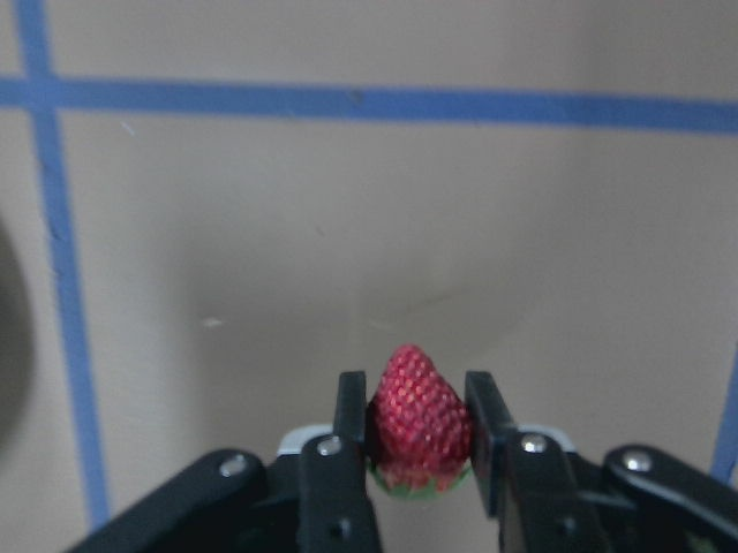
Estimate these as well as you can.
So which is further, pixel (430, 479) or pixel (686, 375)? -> pixel (686, 375)
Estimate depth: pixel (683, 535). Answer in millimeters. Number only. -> 93
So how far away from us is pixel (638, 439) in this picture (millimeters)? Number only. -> 189
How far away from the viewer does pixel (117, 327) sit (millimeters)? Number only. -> 181
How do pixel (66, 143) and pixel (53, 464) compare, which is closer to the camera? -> pixel (66, 143)
